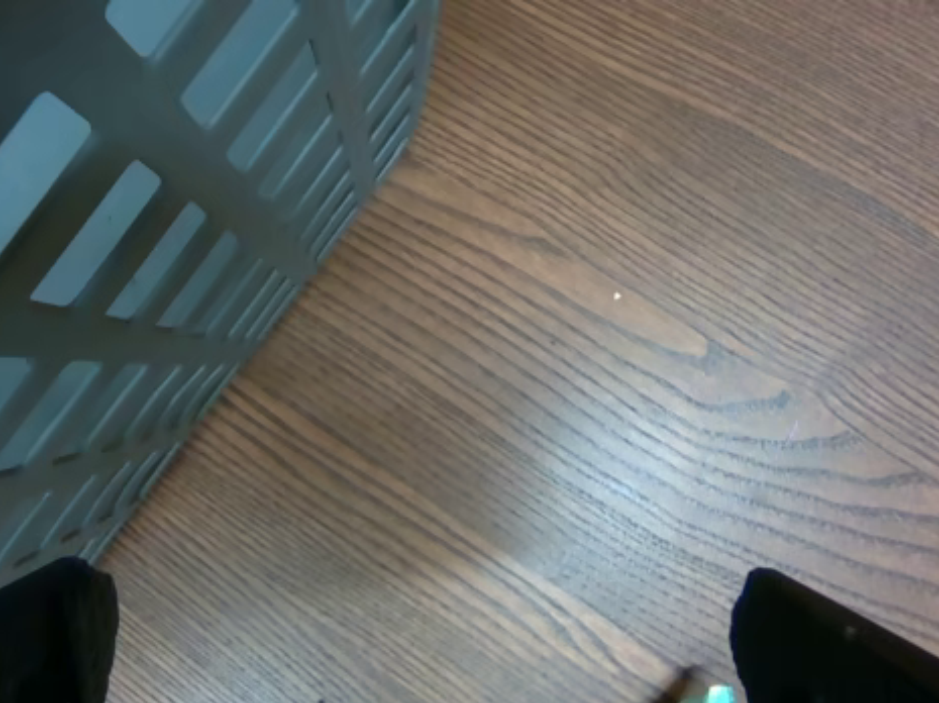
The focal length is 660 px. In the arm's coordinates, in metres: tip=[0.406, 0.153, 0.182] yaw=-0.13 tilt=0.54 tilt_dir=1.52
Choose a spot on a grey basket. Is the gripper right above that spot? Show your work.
Grey basket: at (71, 223)
Spot straight below the gripper: (434, 481)
Offset right in the picture ≈ -0.055 m
Offset up in the picture ≈ 0.056 m
Picture right, in the arm's axes = (cos(yaw), sin(yaw)) = (cos(-0.13), sin(-0.13)) = (0.992, -0.130)
Picture up, in the arm's axes = (-sin(yaw), cos(yaw)) = (0.130, 0.992)
Move = offset right × picture right + offset up × picture up = -0.055 × (0.992, -0.130) + 0.056 × (0.130, 0.992) = (-0.047, 0.063) m
New position = tip + move = (0.406, 0.153) + (-0.047, 0.063) = (0.359, 0.216) m
Length of the move = √((-0.047)² + 0.063²) = 0.079 m
Lined up (within 0.02 m)? 0.079 ≥ 0.02, so no
